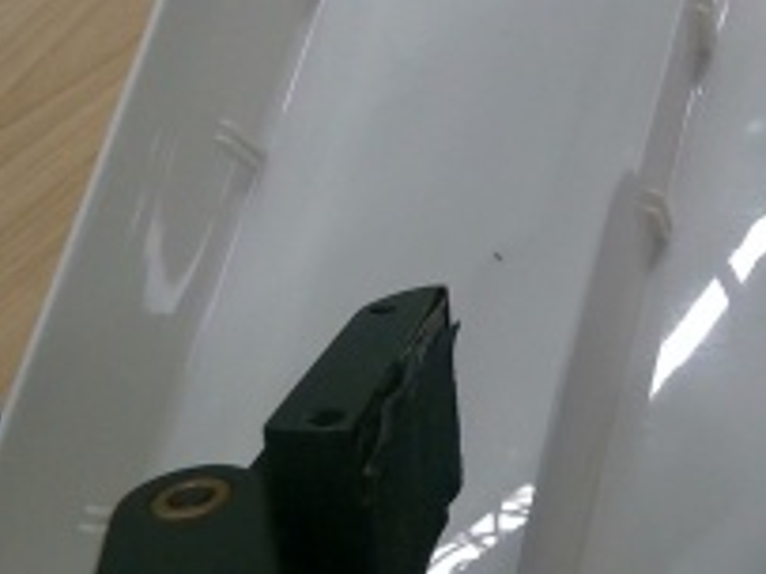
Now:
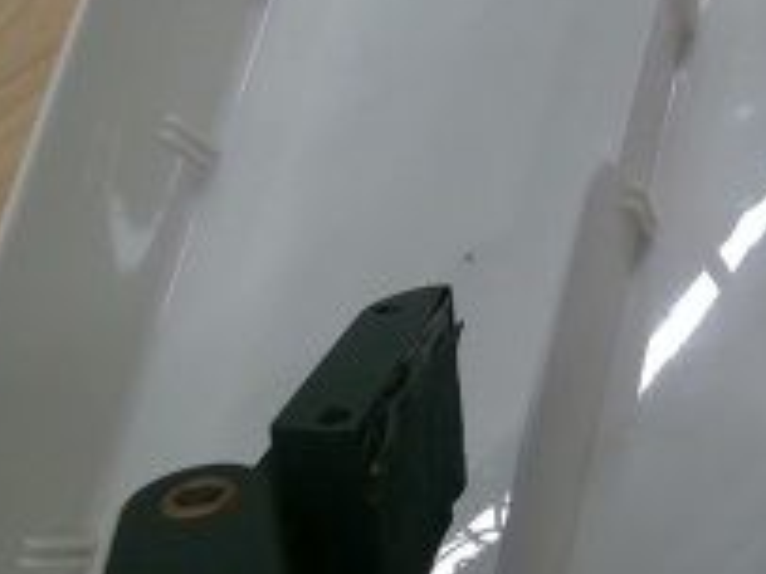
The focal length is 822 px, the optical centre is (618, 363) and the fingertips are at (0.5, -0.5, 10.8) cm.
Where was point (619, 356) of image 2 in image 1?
[635, 357]
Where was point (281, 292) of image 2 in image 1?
[320, 288]
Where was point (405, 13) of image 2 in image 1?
[443, 27]
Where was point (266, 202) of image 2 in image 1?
[309, 203]
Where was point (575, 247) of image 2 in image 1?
[596, 250]
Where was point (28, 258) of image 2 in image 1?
[97, 249]
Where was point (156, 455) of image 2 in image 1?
[201, 440]
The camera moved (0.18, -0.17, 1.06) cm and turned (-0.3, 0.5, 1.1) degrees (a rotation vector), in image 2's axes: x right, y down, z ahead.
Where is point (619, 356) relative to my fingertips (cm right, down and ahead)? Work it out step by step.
In image 1: (635, 357)
Lens distortion: small, but the point shifts too little to triangulate reliably
Estimated depth ≈ 13.4 cm
Right of the camera = (x - centre x) × depth / focal length = (619 - 618) × 13.4 / 822 = 0.0 cm
Down from the camera = (y - centre y) × depth / focal length = (356 - 363) × 13.4 / 822 = -0.1 cm
Offset = (right, down, depth) - fingertips = (0.0, -0.1, 13.4) - (0.5, -0.5, 10.8) = (-0.5, 0.4, 2.6) cm
If I closed now, would that point be between the fingertips? no
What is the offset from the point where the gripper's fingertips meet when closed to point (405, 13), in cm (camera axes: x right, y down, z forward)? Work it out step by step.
In image 1: (443, 27)
Lens distortion: small
Corrected for the turn = (443, 27) rotated by (0.3, -0.5, -1.1) degrees = (429, 25)
Disparity in x = 429 - 405 = 24 px
Pixels from centre = 429 - 618 = -189 px
Depth = (focal length × move right - pixels from centre × move ahead) / disparity = (822 × 0.18 - (-189) × 1.06) / 24 = (147.96 - (-200.34)) / 24 = 348.3 / 24 = 14.5 cm
Right of the camera = (x - centre x) × depth / focal length = (405 - 618) × 14.5 / 822 = -3.8 cm
Down from the camera = (y - centre y) × depth / focal length = (13 - 363) × 14.5 / 822 = -6.2 cm
Offset = (right, down, depth) - fingertips = (-3.8, -6.2, 14.5) - (0.5, -0.5, 10.8) = (-4.3, -5.7, 3.7) cm
If I closed now, would that point be between the fingertips? no
